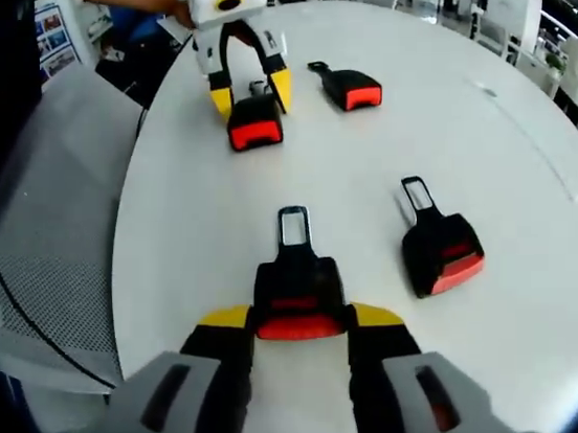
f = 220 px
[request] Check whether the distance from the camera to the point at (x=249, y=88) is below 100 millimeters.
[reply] No.
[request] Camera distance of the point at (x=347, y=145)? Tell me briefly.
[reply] It's about 194 millimeters away.
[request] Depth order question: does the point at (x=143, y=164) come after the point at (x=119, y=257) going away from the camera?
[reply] Yes.
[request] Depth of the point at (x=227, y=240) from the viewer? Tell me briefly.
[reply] Its depth is about 164 millimeters.
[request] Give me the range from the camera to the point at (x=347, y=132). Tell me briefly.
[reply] Approximately 204 millimeters.
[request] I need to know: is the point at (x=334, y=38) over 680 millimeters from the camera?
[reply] No.
